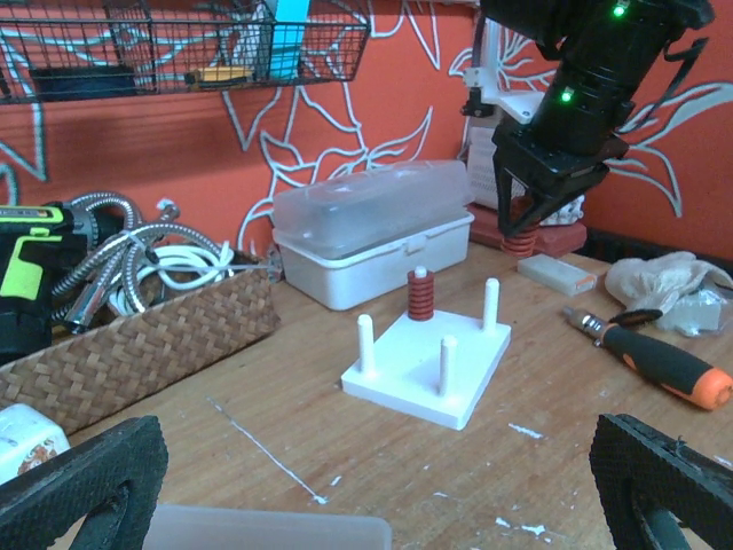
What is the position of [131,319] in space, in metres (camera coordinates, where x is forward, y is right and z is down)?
(0.389, -0.213, 0.034)

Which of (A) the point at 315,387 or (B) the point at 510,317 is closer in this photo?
(A) the point at 315,387

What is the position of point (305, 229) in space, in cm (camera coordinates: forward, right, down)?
(55.0, -8.5, -6.2)

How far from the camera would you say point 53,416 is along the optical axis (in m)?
0.363

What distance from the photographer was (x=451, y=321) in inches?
19.71

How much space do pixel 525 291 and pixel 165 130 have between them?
50.2 cm

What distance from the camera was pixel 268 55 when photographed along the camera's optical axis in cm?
44.7

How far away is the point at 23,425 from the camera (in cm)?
31.4

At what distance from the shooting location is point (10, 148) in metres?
0.466

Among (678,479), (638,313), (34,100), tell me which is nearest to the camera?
(678,479)

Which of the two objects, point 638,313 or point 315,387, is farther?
point 638,313

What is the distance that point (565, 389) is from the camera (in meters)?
0.410

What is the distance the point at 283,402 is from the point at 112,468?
346 mm

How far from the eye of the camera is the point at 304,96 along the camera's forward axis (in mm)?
644

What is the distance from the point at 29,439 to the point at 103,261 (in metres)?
0.182

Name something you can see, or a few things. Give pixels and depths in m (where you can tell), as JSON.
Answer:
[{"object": "held spring", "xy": [521, 240]}, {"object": "plate", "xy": [428, 366], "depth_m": 0.428}]

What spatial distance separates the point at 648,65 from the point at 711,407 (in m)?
0.274

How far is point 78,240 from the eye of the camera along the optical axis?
464 millimetres
